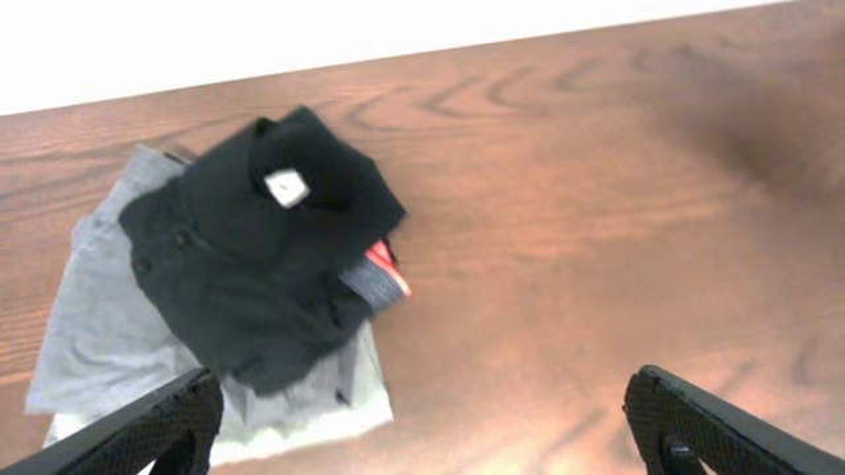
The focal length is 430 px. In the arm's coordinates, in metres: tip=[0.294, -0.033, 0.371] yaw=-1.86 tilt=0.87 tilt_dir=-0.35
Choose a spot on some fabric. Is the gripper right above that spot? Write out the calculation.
Fabric: pixel (112, 351)
Where the gripper would land: (395, 415)
Error right in the image ≈ -0.248 m
Error up in the image ≈ 0.045 m
Image right, in the arm's axes = (cos(yaw), sin(yaw)) = (cos(-1.86), sin(-1.86)) = (-0.285, -0.958)
Image up, in the arm's axes = (-sin(yaw), cos(yaw)) = (0.958, -0.285)
Move = error right × image right + error up × image up = -0.248 × (-0.285, -0.958) + 0.045 × (0.958, -0.285) = (0.114, 0.225) m
Target = tip + move = (0.294, -0.033) + (0.114, 0.225) = (0.408, 0.192) m
Distance to move = √(0.114² + 0.225²) = 0.252 m
Lined up (within 0.02 m)? 0.252 ≥ 0.02, so no
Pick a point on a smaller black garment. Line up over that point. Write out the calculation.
Smaller black garment: pixel (239, 257)
Where the gripper would land: (395, 415)
Error right in the image ≈ -0.136 m
Error up in the image ≈ 0.117 m
Image right, in the arm's axes = (cos(yaw), sin(yaw)) = (cos(-1.86), sin(-1.86)) = (-0.285, -0.958)
Image up, in the arm's axes = (-sin(yaw), cos(yaw)) = (0.958, -0.285)
Move = error right × image right + error up × image up = -0.136 × (-0.285, -0.958) + 0.117 × (0.958, -0.285) = (0.151, 0.097) m
Target = tip + move = (0.294, -0.033) + (0.151, 0.097) = (0.445, 0.064) m
Distance to move = √(0.151² + 0.097²) = 0.179 m
Already lined up (within 0.02 m)? 0.179 ≥ 0.02, so no
